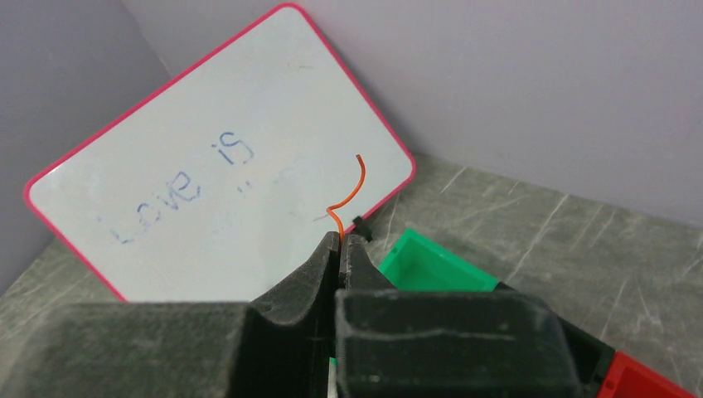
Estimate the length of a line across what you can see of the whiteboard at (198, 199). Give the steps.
Real size ≈ 41.5 cm
Edges: (95, 272), (358, 87)
Size in the image = √((358 - 95)² + (272 - 87)²) = 322 px
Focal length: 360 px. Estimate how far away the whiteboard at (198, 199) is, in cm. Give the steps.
Distance from the camera = focal length · real size / size in the image = 360 · 41.5 / 322 = 46.4 cm
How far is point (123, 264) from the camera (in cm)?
44.9
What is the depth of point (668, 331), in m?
0.411
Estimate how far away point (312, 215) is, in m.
0.497
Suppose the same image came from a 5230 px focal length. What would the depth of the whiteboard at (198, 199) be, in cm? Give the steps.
Distance from the camera = focal length · real size / size in the image = 5230 · 41.5 / 322 = 674.1 cm
